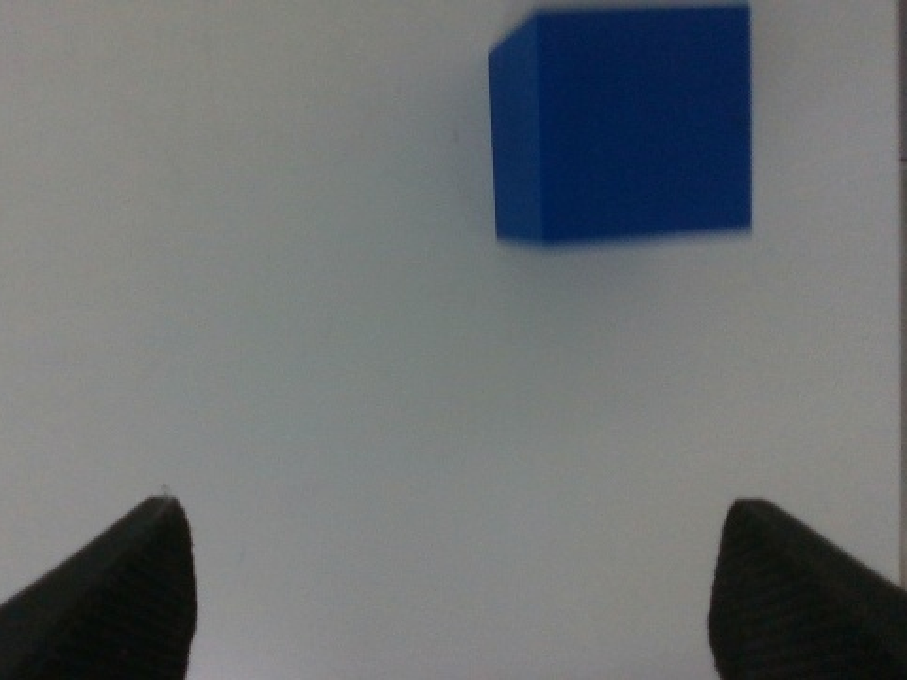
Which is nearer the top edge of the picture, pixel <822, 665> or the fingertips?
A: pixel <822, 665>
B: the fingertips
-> B
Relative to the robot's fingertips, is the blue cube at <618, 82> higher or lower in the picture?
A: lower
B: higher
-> B
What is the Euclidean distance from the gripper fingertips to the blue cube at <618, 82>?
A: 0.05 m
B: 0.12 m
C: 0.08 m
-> B
